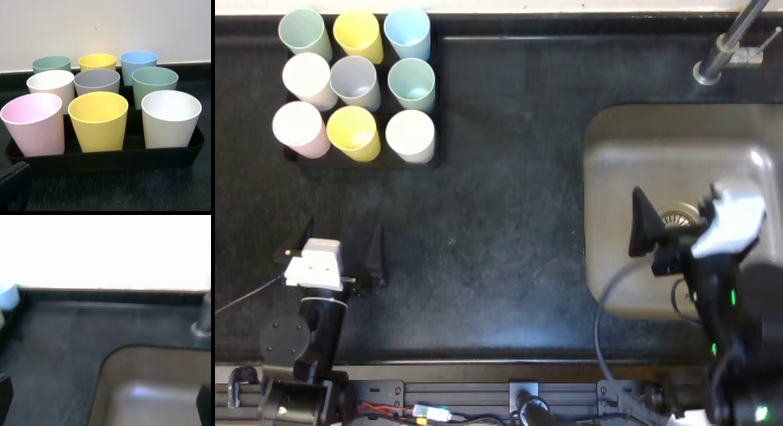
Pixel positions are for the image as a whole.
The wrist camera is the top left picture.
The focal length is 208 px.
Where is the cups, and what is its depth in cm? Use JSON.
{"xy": [98, 112], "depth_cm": 30.7}
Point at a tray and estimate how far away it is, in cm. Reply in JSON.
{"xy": [105, 159], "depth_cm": 26.8}
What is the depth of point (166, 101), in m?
0.292
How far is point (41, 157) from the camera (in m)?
0.255
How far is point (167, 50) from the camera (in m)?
0.488
